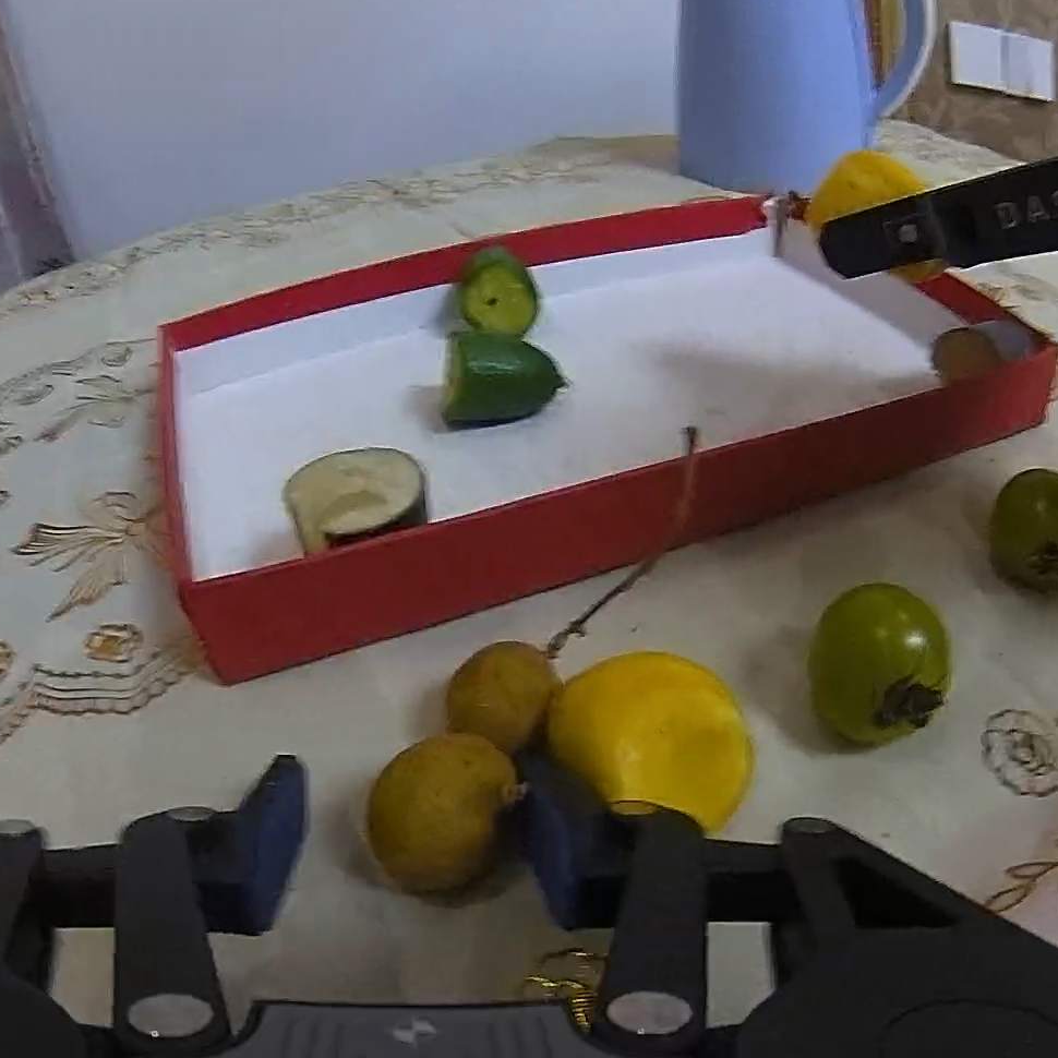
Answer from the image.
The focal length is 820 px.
Which way, left or right, should the small yellow-brown round fruit at (440, 796) be dragged across the image to reach the blue kettle at (779, 97)?
right
Fingers open to 0.98 centimetres. Is the small yellow-brown round fruit at (440, 796) narrow enough for them? Return a boolean.
false
Would a person carrying the small yellow-brown round fruit at (440, 796) over to the yellow fruit slice at (651, 728) have to move it toward the right or the left side of the photo?
right
To bring the blue kettle at (779, 97) over to the yellow fruit slice at (651, 728), does the robot need to move it down or up in the image?
down
With respect to the camera, is the yellow fruit slice at (651, 728) moved farther or closer when it's brought to the blue kettle at (779, 97)?
farther
relative to the camera, is the small yellow-brown round fruit at (440, 796) farther or closer than the blue kettle at (779, 97)?
closer
